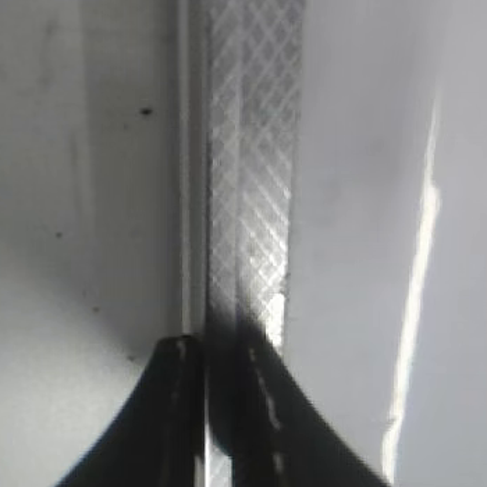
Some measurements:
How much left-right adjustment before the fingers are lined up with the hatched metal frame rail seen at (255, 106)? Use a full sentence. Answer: For the fingers to line up with the hatched metal frame rail seen at (255, 106), the hand should shift 0.8 cm to the right.
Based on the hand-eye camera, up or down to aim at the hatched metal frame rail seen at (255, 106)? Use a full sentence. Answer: For the fingers to point right at the hatched metal frame rail seen at (255, 106), the wrist-cam view says move up.
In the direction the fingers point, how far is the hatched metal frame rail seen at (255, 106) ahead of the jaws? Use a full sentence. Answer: The remaining forward travel before the fingers are even with the hatched metal frame rail seen at (255, 106) is 0.8 cm.
